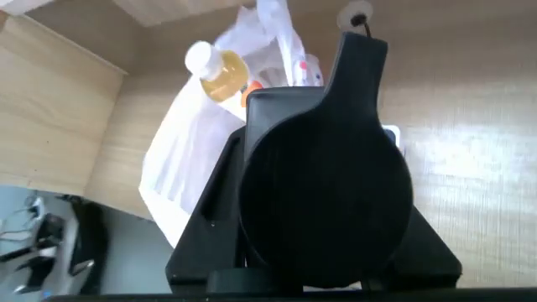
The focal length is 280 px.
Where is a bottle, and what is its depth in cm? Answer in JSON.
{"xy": [216, 66], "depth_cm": 31.0}
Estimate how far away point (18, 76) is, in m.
0.546
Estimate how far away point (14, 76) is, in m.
0.541
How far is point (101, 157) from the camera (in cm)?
67.5
